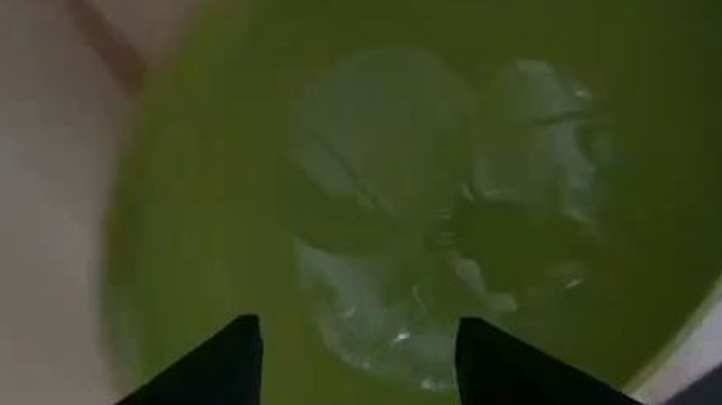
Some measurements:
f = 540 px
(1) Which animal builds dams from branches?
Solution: beaver
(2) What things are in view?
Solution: green bowl, clear shiny material, black gripper fingers, pale surface
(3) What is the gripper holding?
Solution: nothing
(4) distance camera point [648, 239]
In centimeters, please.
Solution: 20.1 centimeters.
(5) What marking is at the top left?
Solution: a brownish streak
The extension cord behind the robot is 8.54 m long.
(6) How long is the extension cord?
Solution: 8.54 m
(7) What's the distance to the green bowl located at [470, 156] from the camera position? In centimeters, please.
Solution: 20.6 centimeters.
